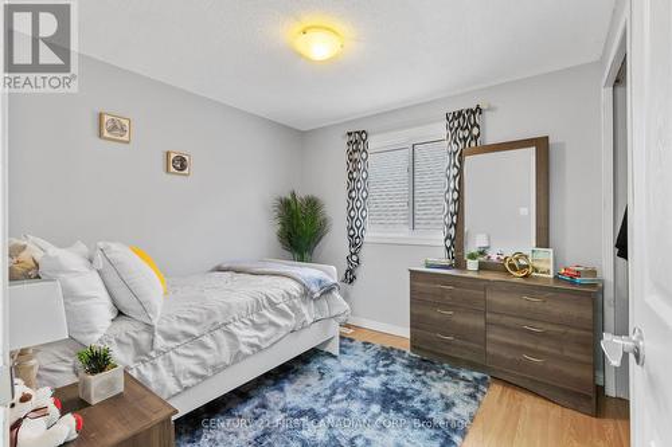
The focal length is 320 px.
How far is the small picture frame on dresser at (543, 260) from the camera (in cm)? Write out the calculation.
Endpoints: (542, 248), (542, 277)
Physical span ~ 22.1 cm
Span in pixels = 277 - 248 = 29 px
Distance from the camera = focal length * physical span / span in pixels = 320 * 22.1 / 29 = 243.9 cm
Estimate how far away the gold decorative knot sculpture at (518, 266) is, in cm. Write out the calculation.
Endpoints: (503, 264), (531, 264)
Physical span ~ 22.4 cm
Span in pixels = 531 - 503 = 28 px
Distance from the camera = focal length * physical span / span in pixels = 320 * 22.4 / 28 = 256.0 cm
